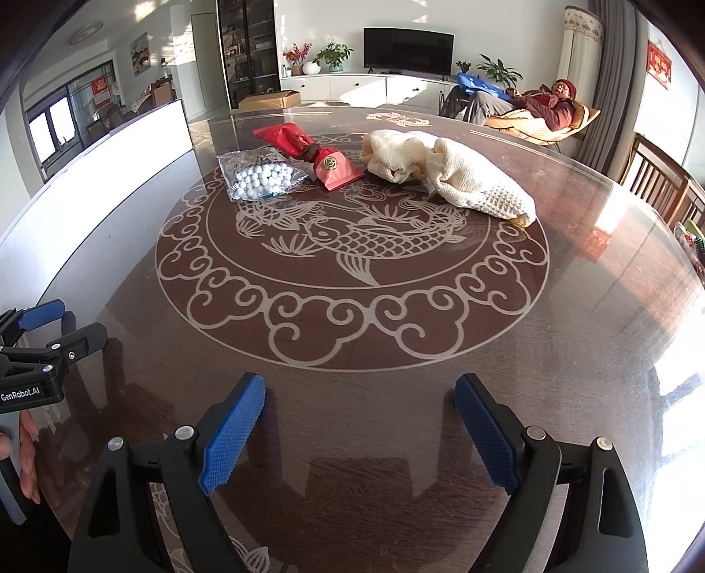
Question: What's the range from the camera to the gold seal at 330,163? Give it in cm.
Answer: 21.8 cm.

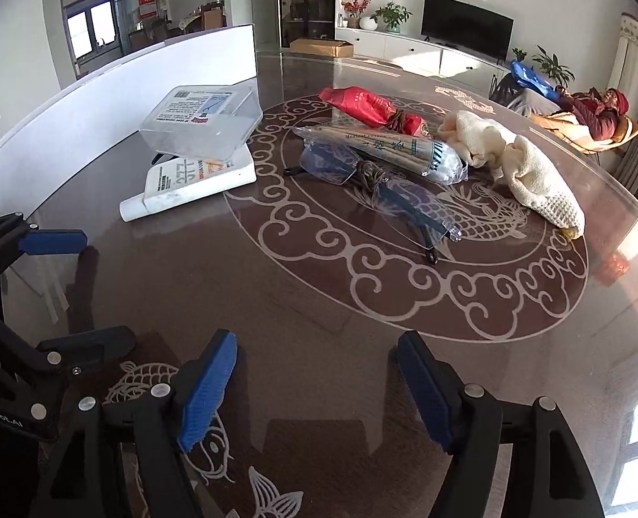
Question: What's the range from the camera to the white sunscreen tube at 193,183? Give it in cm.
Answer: 17.4 cm.

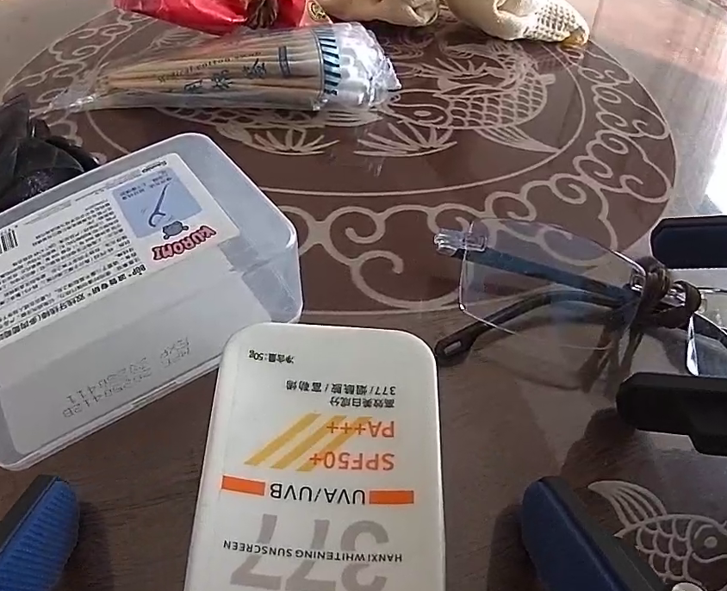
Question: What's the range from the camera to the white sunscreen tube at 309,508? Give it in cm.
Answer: 9.4 cm.

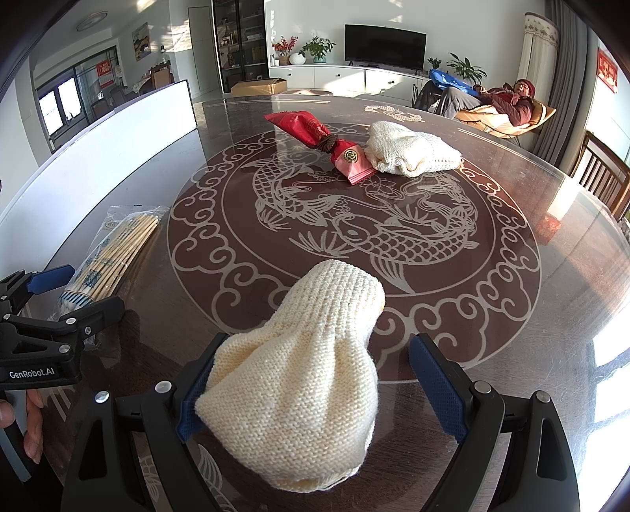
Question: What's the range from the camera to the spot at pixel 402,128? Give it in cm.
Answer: 19.5 cm.

